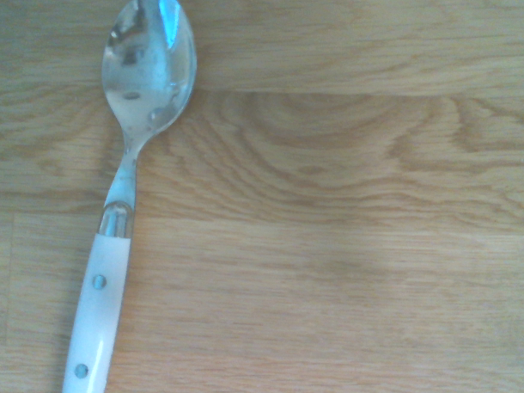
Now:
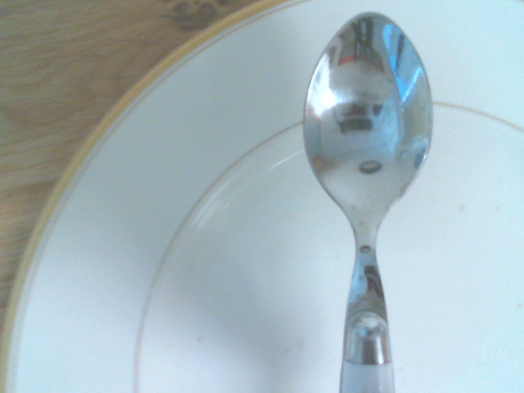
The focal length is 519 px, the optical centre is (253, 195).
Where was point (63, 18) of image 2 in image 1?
out of view
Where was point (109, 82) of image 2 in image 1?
out of view
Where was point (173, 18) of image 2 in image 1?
out of view
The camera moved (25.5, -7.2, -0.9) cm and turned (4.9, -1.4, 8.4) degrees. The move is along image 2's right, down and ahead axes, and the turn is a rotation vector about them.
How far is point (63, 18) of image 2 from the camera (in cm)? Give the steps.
In image 1: out of view, so can't triangulate
Depth: about 21.8 cm
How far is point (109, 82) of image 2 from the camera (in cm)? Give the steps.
In image 1: out of view, so can't triangulate
Depth: about 21.4 cm
